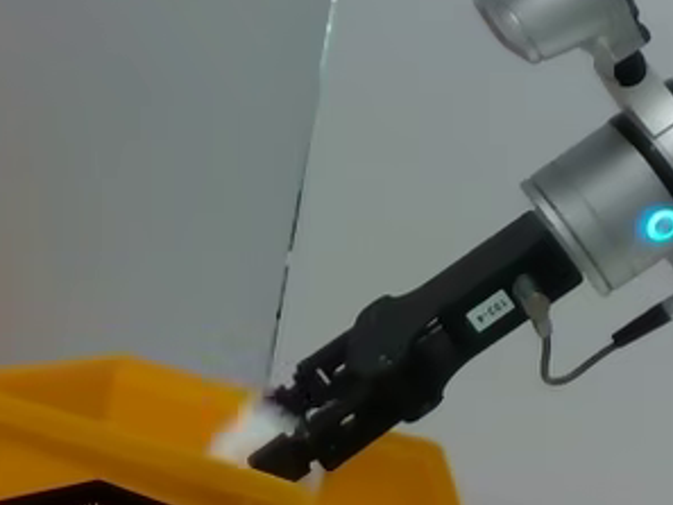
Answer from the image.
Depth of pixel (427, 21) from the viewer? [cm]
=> Approximately 96.9 cm.
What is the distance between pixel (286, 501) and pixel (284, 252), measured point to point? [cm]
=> Approximately 49.8 cm.
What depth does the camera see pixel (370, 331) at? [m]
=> Approximately 0.591 m.
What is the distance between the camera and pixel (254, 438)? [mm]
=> Approximately 596 mm.
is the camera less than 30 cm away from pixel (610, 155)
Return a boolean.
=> False
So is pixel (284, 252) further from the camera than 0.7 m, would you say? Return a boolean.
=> True
